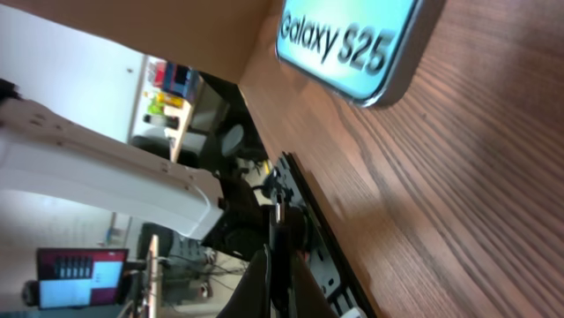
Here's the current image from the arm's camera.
how far left or right do the fingers have to go to be in line with the phone
I need it in centimeters. Tell me briefly.
Looks like 1.9 centimetres right.
How far is the phone displaced vertically from the end effector's aim, in the end effector frame? I need it in centimeters. Tell me briefly.
Target offset 6.8 centimetres up.
How far away along the pointing direction is the phone from the gripper fingertips? I need it in centimeters. Tell me briefly.
0.7 centimetres.
